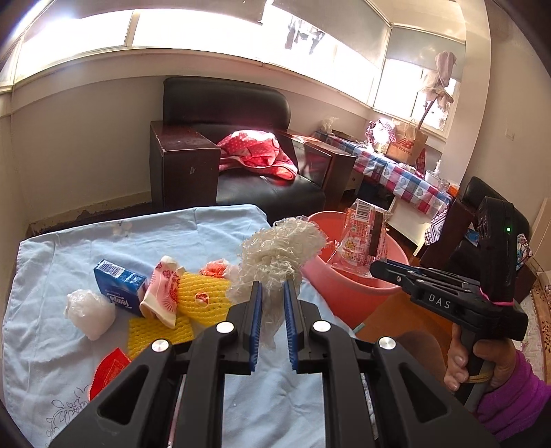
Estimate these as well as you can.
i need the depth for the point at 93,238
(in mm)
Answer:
About 274 mm from the camera.
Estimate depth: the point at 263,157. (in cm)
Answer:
I'd estimate 101.0 cm.
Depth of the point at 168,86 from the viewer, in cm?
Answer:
Maybe 78.8 cm.
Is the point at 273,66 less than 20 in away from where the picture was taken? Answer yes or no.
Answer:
No
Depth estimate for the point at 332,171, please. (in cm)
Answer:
It's roughly 94.8 cm from the lens.
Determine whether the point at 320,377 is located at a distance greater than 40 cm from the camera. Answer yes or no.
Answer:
No
